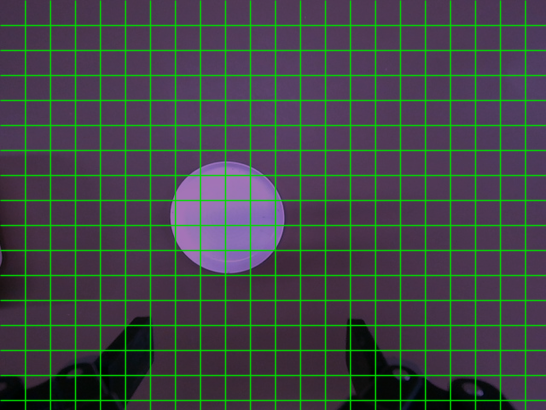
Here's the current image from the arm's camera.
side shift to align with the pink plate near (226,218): 67 mm left.
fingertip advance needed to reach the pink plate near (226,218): 390 mm.
